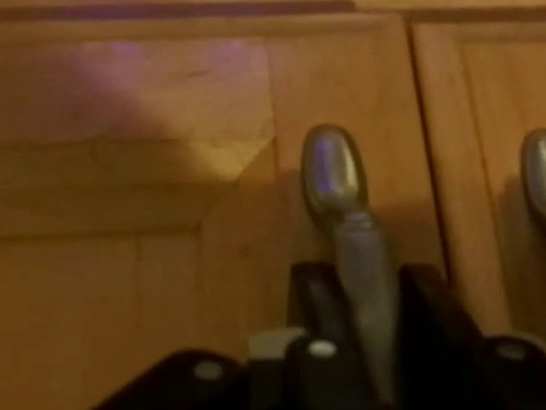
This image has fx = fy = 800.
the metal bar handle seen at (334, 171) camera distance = 0.187 m
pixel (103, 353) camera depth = 0.175 m
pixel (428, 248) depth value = 0.190 m
